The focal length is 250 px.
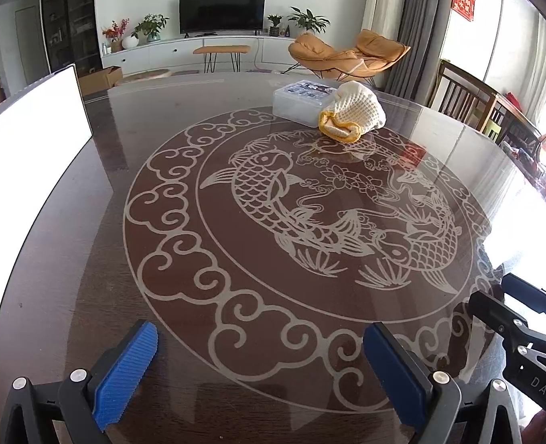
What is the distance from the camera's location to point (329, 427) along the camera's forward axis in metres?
0.082

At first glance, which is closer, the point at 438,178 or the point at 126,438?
the point at 126,438

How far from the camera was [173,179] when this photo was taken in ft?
0.600

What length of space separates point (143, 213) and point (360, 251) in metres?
0.150

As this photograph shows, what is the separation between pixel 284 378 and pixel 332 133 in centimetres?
22.9

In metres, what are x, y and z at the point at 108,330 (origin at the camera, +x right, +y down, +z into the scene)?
(-0.087, 0.055, 0.100)

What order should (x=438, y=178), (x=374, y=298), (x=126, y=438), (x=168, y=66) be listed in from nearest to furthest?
1. (x=126, y=438)
2. (x=374, y=298)
3. (x=438, y=178)
4. (x=168, y=66)

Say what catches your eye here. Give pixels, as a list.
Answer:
- clear plastic box [296, 100]

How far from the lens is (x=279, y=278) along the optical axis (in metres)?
0.135

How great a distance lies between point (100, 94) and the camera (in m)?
0.359

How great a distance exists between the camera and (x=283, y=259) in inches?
5.64

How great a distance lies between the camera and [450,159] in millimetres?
292

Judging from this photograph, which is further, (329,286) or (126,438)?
(329,286)

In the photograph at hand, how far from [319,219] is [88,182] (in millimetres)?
202

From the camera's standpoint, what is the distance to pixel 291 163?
0.691 ft

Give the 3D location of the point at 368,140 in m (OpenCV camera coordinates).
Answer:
(0.114, -0.099, 0.268)

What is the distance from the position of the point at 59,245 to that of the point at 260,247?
149 mm

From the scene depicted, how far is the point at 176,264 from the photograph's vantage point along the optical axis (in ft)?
0.436
